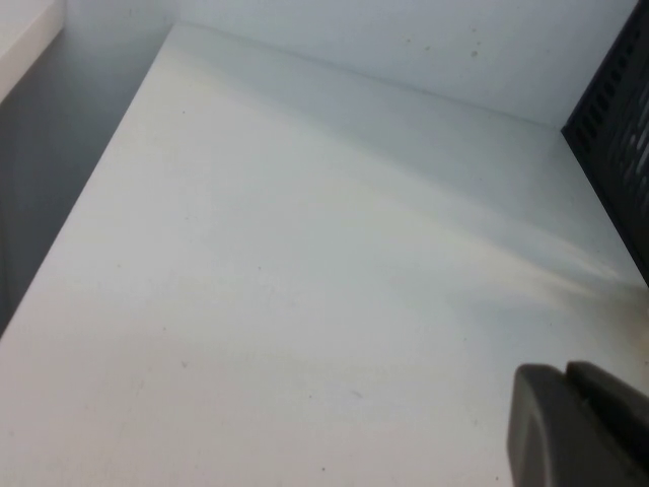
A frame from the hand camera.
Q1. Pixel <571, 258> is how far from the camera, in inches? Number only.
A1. 17.8

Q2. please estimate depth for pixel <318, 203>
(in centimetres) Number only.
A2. 41.0

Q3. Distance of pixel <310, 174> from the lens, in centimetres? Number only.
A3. 43.4

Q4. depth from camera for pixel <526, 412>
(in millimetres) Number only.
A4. 102

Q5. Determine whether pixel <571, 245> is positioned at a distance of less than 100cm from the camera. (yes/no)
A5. yes

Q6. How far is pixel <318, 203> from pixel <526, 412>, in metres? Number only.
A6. 0.315

